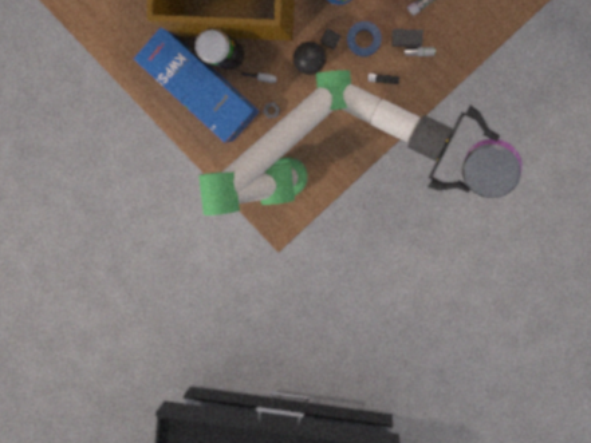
Operator: Say the depth of the can at column 492, row 169.
A. 55 centimeters B. 165 centimeters C. 95 centimeters D. 284 centimeters
Robot: C
Operator: At what distance from the camera does the block at column 408, row 38 appear?
A. 212 centimeters B. 107 centimeters
Robot: B
Operator: Between the spot at pixel column 563, row 366 and the spot at pixel column 303, row 170, which is further from where the shot was taken?
A. the spot at pixel column 563, row 366 B. the spot at pixel column 303, row 170
Robot: A
Operator: Give me the depth of the spot at pixel column 513, row 137.
A. 104 centimeters B. 748 centimeters C. 201 centimeters D. 388 centimeters
Robot: C
Operator: Tell me which of the spot at pixel column 137, row 111 and the spot at pixel column 245, row 35 sits nearer to the lens.
A. the spot at pixel column 245, row 35 B. the spot at pixel column 137, row 111
Robot: A
